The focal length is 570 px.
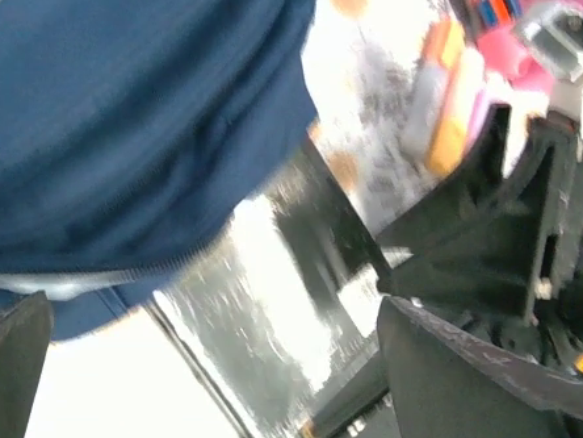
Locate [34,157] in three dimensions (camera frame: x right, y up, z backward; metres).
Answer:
(-0.095, 0.023, -0.199)

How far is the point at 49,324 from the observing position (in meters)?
0.143

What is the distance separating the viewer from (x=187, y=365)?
327 millimetres

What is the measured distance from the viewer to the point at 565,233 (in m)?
0.298

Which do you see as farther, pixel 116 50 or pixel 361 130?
pixel 361 130

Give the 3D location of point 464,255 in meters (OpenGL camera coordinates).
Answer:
(0.092, -0.020, -0.321)

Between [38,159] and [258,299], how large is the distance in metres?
0.170

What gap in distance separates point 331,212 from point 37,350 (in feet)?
0.859

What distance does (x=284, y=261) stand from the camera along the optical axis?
0.351 meters

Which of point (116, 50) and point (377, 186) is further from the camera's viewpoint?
point (377, 186)

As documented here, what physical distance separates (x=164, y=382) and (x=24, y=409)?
20.1 centimetres

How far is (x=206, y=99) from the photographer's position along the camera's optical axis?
0.825 ft

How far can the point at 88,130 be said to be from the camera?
0.713 feet

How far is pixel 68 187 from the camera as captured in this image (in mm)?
213

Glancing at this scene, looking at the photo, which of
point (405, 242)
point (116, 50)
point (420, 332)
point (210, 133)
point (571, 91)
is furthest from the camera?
point (405, 242)

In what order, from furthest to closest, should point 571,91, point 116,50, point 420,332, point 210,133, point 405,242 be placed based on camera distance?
point 405,242 → point 571,91 → point 210,133 → point 116,50 → point 420,332

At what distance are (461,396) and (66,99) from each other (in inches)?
6.65

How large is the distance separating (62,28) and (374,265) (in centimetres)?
25.5

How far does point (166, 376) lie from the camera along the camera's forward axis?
319 millimetres

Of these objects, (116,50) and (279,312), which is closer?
(116,50)

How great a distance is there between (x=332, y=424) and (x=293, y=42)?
0.253m

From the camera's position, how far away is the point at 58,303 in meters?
0.219

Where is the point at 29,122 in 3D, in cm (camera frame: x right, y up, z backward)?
(-9.4, 3.5, -19.4)
